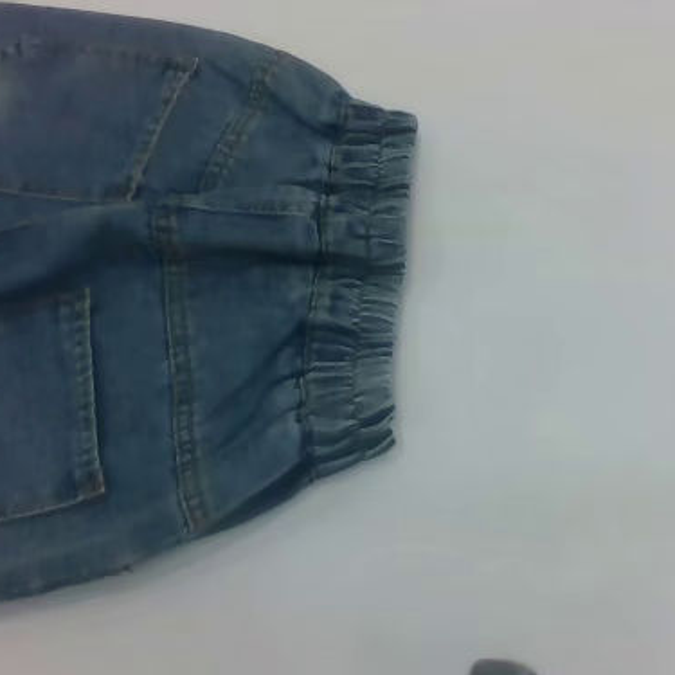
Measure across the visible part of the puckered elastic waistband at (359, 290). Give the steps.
True span: about 4.0 cm
Endpoints: (316, 287), (398, 293)
Span in the image = sqrt((398 - 316)^2 + (293 - 287)^2) = 82 px
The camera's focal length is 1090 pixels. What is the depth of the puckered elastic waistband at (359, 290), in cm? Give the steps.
Distance from the camera = focal length * true span / span in the image = 1090 * 4.0 / 82 = 53.2 cm
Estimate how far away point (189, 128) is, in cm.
57.5
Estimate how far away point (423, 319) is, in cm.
53.1
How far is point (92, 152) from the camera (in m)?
0.543
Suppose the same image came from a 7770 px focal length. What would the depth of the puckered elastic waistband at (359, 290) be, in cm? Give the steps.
Distance from the camera = focal length * true span / span in the image = 7770 * 4.0 / 82 = 379.0 cm
